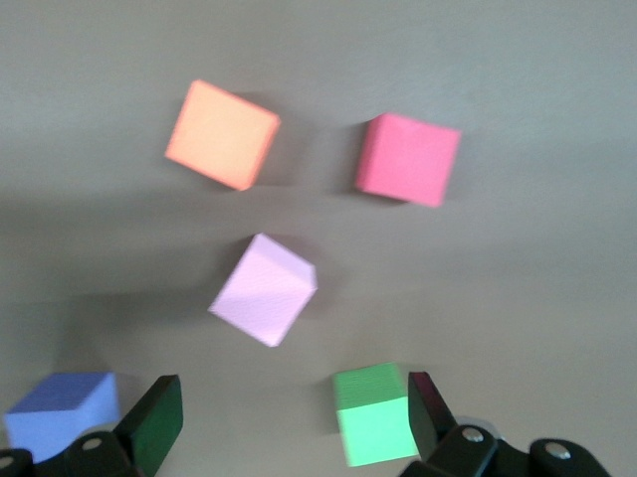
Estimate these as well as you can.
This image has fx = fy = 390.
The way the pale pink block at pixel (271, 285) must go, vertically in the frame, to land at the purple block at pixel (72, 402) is down.
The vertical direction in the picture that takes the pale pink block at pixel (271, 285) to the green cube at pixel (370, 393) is down.
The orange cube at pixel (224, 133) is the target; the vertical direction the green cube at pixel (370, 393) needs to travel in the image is up.
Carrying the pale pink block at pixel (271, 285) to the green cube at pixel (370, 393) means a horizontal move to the right in the frame.
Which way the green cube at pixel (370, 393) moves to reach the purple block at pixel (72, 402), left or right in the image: left.
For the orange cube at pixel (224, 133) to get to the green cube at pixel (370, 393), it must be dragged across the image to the right.
